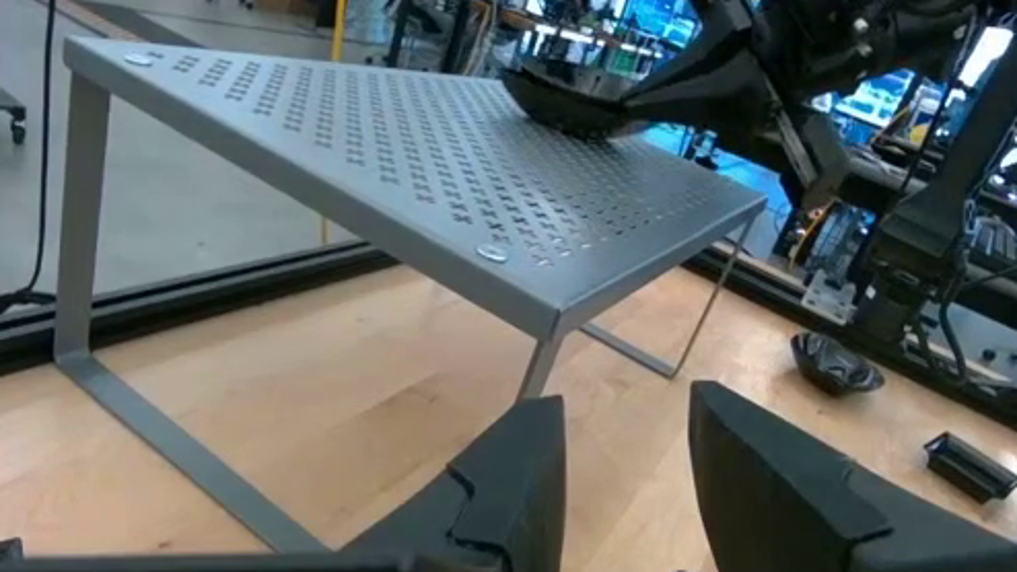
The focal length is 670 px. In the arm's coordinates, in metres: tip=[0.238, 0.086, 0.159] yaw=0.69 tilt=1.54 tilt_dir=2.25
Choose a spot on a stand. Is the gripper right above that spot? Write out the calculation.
Stand: at (412, 140)
Where the gripper would land: below the image
Gap right in the image ≈ -0.072 m
Gap up in the image ≈ 0.184 m
Image right, in the arm's axes = (cos(yaw), sin(yaw)) = (cos(0.69), sin(0.69)) = (0.771, 0.637)
Image up, in the arm's axes = (-sin(yaw), cos(yaw)) = (-0.637, 0.771)
Move = gap right × image right + gap up × image up = -0.072 × (0.771, 0.637) + 0.184 × (-0.637, 0.771) = (-0.173, 0.096) m
Target = tip + move = (0.238, 0.086) + (-0.173, 0.096) = (0.065, 0.182) m
Distance to move = √((-0.173)² + 0.096²) = 0.198 m
Lined up (within 0.02 m)? 0.198 ≥ 0.02, so no
